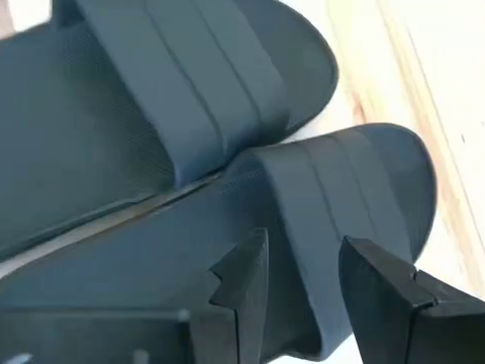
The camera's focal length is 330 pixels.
Tell me: right or left, which direction moves the gripper away from the black slide at pixel [110, 104]? Answer: right
quick one: in the image, would the black slide at pixel [110, 104] go down or up to get to the textured footbed at pixel [59, 160]? Answer: down
Name the horizontal side of the textured footbed at pixel [59, 160], as seen in the picture, where the gripper is. Answer: right
